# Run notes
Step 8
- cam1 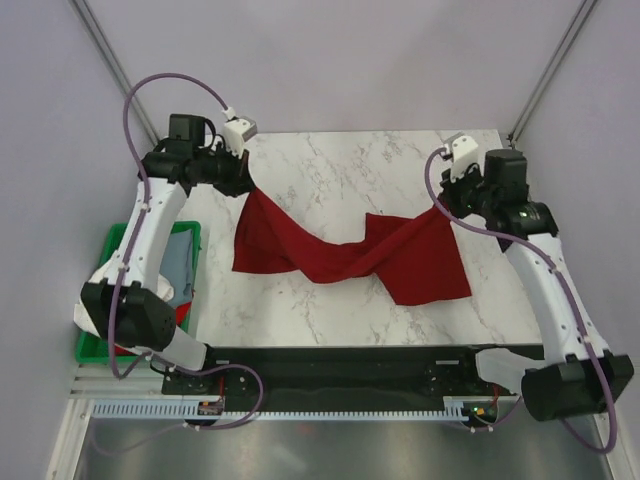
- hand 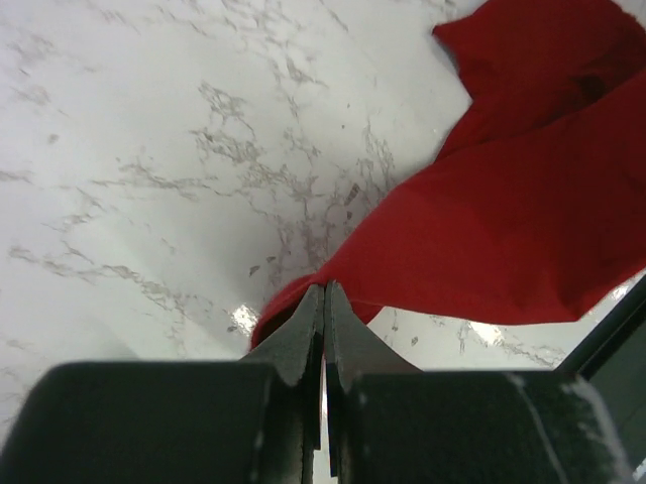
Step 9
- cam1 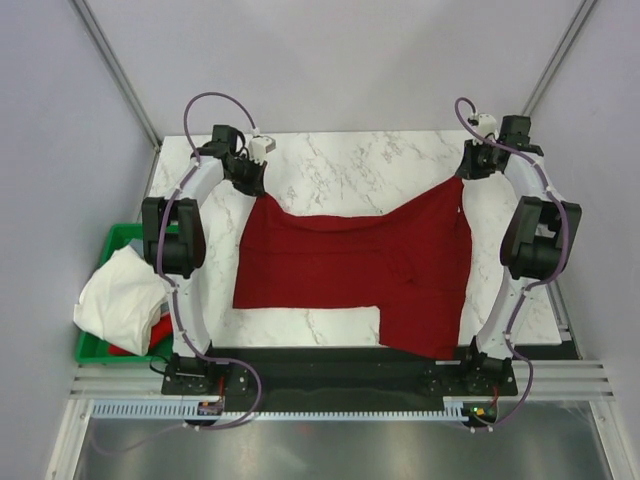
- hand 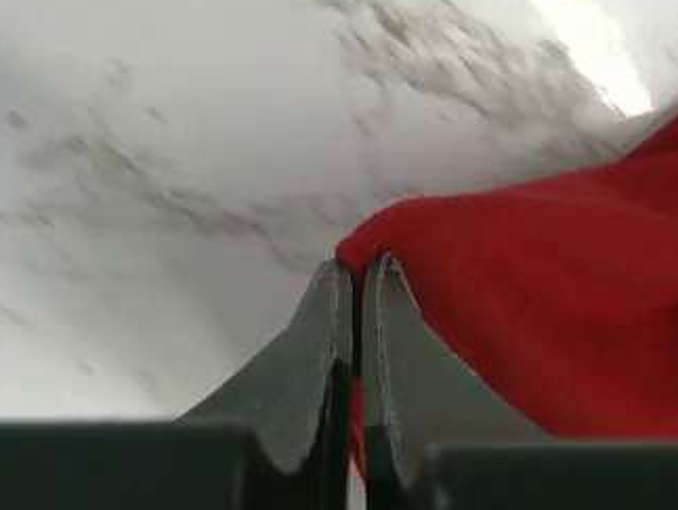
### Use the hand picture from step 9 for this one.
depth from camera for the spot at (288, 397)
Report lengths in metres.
The spot at (288, 397) sits 0.088 m from the camera.

